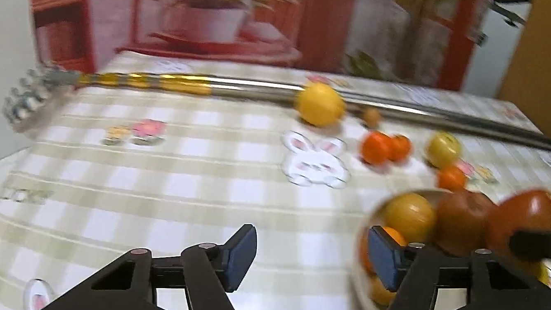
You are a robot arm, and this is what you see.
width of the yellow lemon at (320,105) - 6 centimetres
